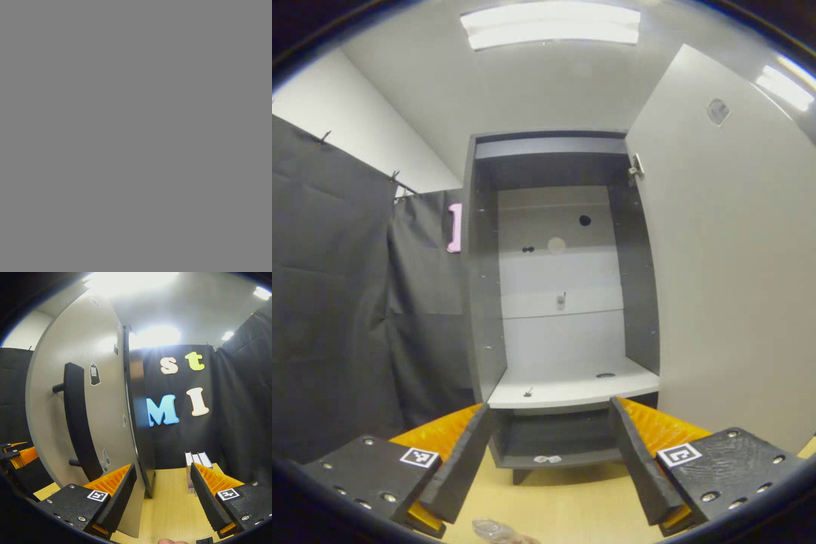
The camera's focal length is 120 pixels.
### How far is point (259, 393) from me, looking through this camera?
19.8 inches

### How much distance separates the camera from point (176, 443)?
34.4 inches

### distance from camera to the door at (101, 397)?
10.1 inches

